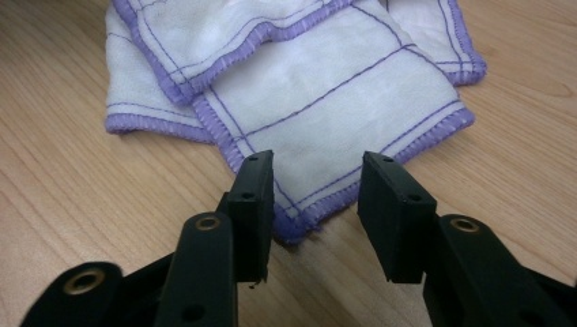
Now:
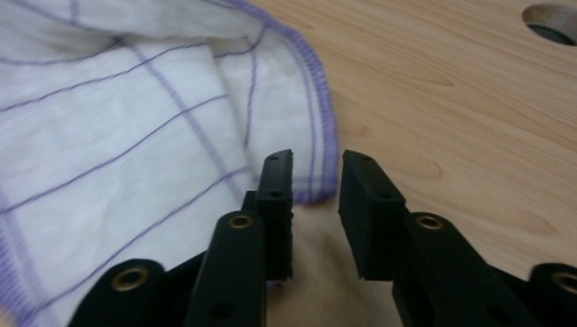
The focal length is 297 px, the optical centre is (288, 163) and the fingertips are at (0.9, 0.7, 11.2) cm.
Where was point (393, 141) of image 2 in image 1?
[521, 63]
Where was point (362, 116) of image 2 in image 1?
[489, 40]
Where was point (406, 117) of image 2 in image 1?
[531, 46]
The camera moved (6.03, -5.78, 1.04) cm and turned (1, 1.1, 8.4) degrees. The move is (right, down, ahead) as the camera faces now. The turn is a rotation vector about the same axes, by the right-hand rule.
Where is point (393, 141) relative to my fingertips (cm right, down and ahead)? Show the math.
Match in image 1: (521, 63)
Lens distortion: small
Corrected for the turn = (521, 63) rotated by (-1, -1.1, -8.4) degrees = (494, 38)
Disparity in y = 38 − 141 = -103 px
Pixels from centre = 38 − 163 = -125 px
Depth = (focal length × move down − pixels from centre × move ahead) / disparity = (297 × (-5.78) − (-125) × 1.04) / (-103) = (-1716.66 − (-130)) / (-103) = -1586.66 / (-103) = 15.4 cm
Right of the camera = (x − centre x) × depth / focal length = (393 − 288) × 15.4 / 297 = 5.4 cm
Down from the camera = (y − centre y) × depth / focal length = (141 − 163) × 15.4 / 297 = -1.1 cm
Offset = (right, down, depth) − fingertips = (5.4, -1.1, 15.4) − (0.9, 0.7, 11.2) = (4.5, -1.8, 4.2) cm
Between the fingers? no
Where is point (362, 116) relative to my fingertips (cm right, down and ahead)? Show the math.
Match in image 1: (489, 40)
Lens distortion: small
Corrected for the turn = (489, 40) rotated by (-1, -1.1, -8.4) degrees = (460, 20)
Disparity in x = 460 − 362 = 98 px
Pixels from centre = 460 − 288 = 172 px
Depth = (focal length × move right − pixels from centre × move ahead) / disparity = (297 × 6.03 − 172 × 1.04) / 98 = (1790.91 − 178.88) / 98 = 1612.03 / 98 = 16.4 cm
Right of the camera = (x − centre x) × depth / focal length = (362 − 288) × 16.4 / 297 = 4.1 cm
Down from the camera = (y − centre y) × depth / focal length = (116 − 163) × 16.4 / 297 = -2.6 cm
Offset = (right, down, depth) − fingertips = (4.1, -2.6, 16.4) − (0.9, 0.7, 11.2) = (3.2, -3.3, 5.2) cm
Between the fingers? no
